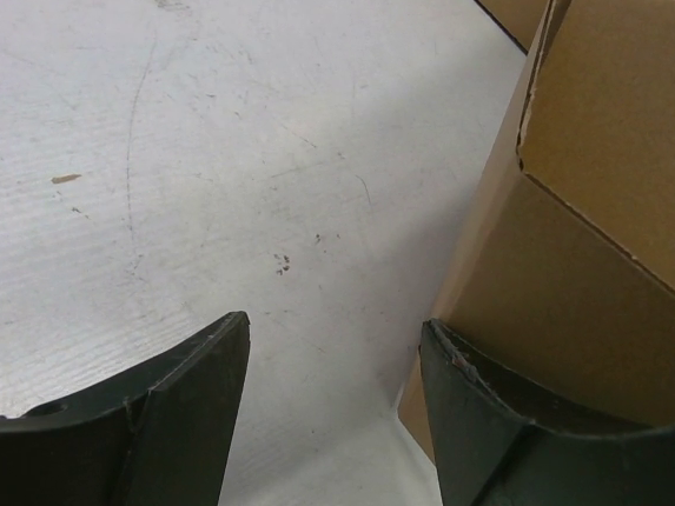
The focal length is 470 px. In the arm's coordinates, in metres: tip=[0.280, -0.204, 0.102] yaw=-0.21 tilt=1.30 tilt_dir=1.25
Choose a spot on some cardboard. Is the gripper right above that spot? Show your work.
Cardboard: pixel (588, 279)
Where the gripper would land: (274, 372)
Offset right in the picture ≈ 0.033 m
Offset up in the picture ≈ -0.005 m (as if seen from straight overhead; perspective puts the point's pixel above the landing spot)
Picture right, in the arm's axes = (cos(yaw), sin(yaw)) = (cos(-0.21), sin(-0.21)) = (0.978, -0.208)
Picture up, in the arm's axes = (-sin(yaw), cos(yaw)) = (0.208, 0.978)
Move = offset right × picture right + offset up × picture up = 0.033 × (0.978, -0.208) + (-0.005) × (0.208, 0.978) = (0.031, -0.012) m
New position = tip + move = (0.280, -0.204) + (0.031, -0.012) = (0.311, -0.216) m
Length of the move = √(0.031² + (-0.012)²) = 0.033 m
Lined up (within 0.02 m)? 0.033 ≥ 0.02, so no
